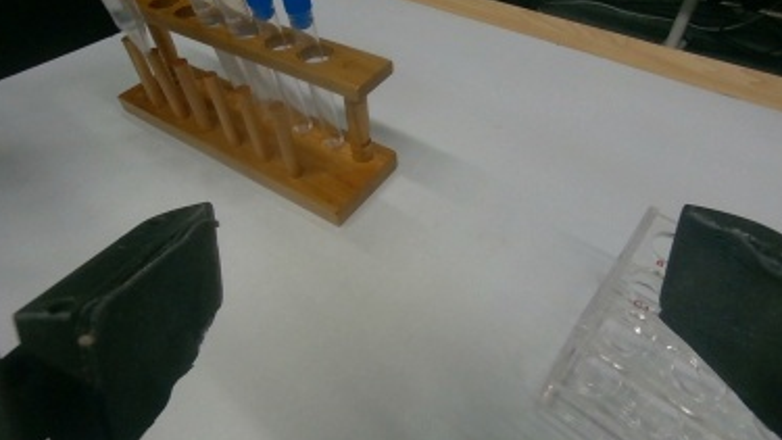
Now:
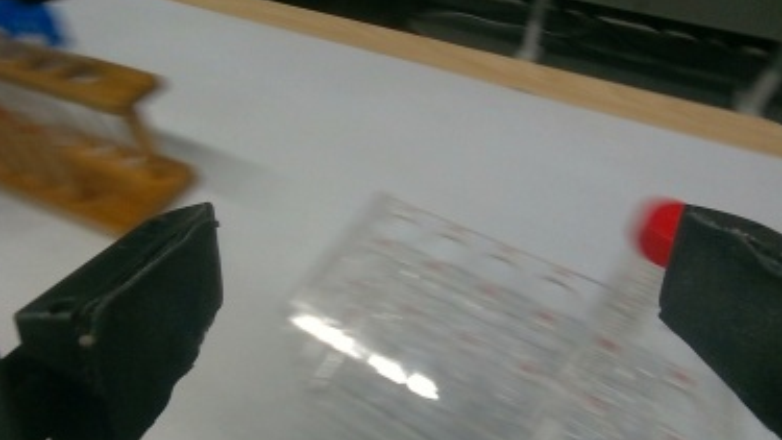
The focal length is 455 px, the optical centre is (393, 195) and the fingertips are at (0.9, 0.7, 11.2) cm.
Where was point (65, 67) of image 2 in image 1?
[301, 47]
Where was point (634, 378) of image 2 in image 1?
out of view
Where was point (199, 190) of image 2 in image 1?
[399, 176]
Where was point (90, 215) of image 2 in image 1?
[302, 191]
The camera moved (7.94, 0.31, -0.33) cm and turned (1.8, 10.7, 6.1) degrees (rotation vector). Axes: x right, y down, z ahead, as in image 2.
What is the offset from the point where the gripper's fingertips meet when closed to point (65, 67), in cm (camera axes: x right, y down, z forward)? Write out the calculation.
Match in image 1: (301, 47)
Lens distortion: small
With the camera's turn undone = (301, 47) rotated by (-1.8, -10.7, -6.1) degrees = (194, 70)
Parallax in x = 194 - 65 = 129 px
Pixels from centre = 194 - 393 = -199 px
Depth = (focal length * move right - pixels from centre * move ahead) / parallax = (455 * 7.94 - (-199) * (-0.33)) / 129 = (3612.7 - 65.67) / 129 = 3547.03 / 129 = 27.5 cm
Right of the camera ~ -20.1 cm
Down from the camera ~ -7.8 cm
From the fingertips = (right, down, depth) - fingertips = (-20.1, -7.8, 27.5) - (0.9, 0.7, 11.2) = (-21.0, -8.5, 16.3) cm
Is that point where the fingertips would close? no
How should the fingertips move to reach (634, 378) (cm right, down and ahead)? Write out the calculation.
Match in image 1: out of view, so can't triangulate
Estimated depth ~ 21.2 cm
Right of the camera ~ 11.4 cm
Down from the camera ~ 8.6 cm
From the fingertips = (right, down, depth) - fingertips = (11.4, 8.6, 21.2) - (0.9, 0.7, 11.2) = (10.5, 7.9, 10.0) cm
Is that point where the fingertips would close? no
